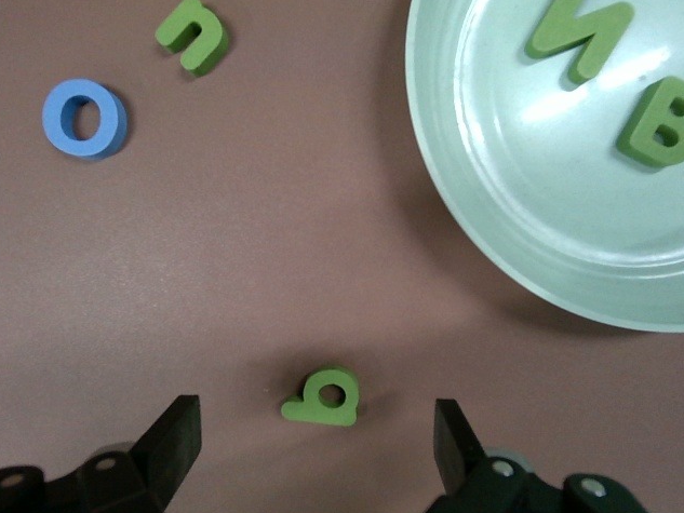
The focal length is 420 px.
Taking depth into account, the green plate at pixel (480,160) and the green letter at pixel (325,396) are 12 centimetres apart.
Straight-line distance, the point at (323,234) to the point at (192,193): 6 centimetres.
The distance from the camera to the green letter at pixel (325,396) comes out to 18 centimetres.
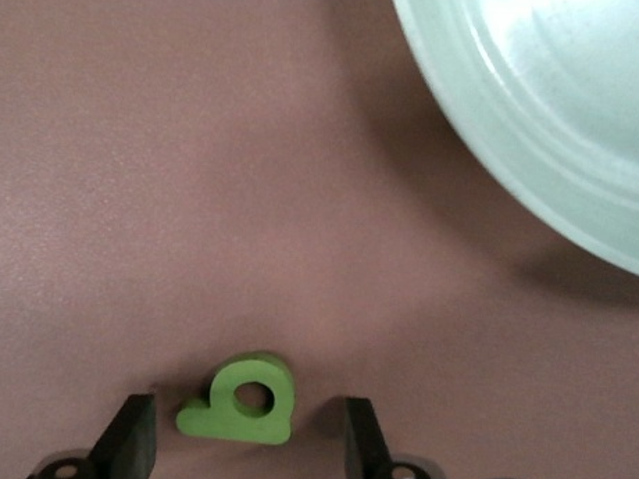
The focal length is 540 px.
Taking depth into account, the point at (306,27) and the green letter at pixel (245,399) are 11 centimetres apart.
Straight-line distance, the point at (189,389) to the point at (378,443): 6 centimetres.
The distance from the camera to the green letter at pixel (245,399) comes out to 15 centimetres.
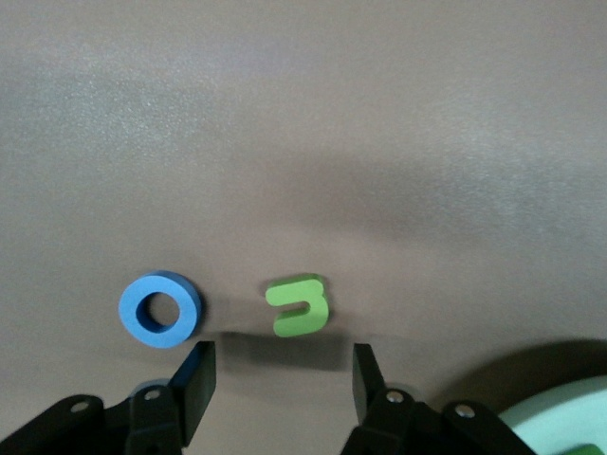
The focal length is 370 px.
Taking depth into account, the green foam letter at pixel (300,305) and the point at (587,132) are 14 centimetres apart.
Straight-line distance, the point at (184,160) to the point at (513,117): 13 centimetres.
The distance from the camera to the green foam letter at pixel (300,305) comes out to 16 centimetres.
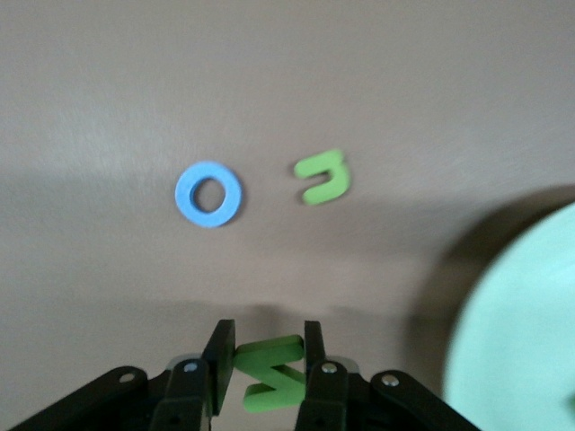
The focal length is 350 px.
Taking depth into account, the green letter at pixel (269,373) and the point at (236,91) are 14 centimetres apart.
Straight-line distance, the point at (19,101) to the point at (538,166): 27 centimetres.
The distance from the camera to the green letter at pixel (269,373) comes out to 16 centimetres.
